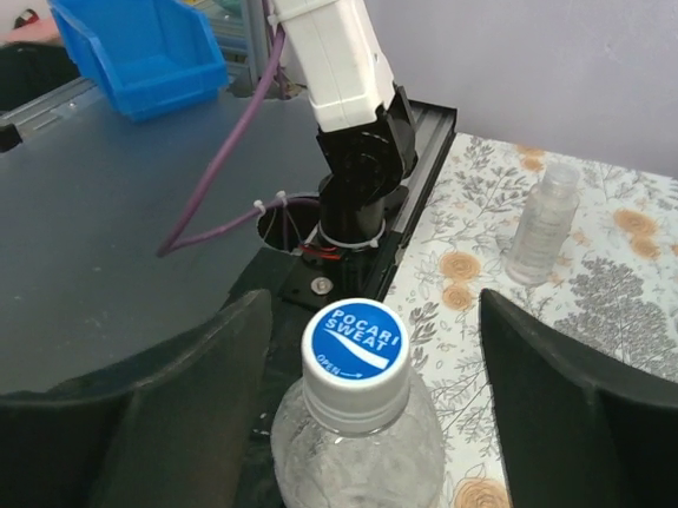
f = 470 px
Find: distance between gripper tips and the bottle at (x=551, y=205). Answer in centimeters.
27.2
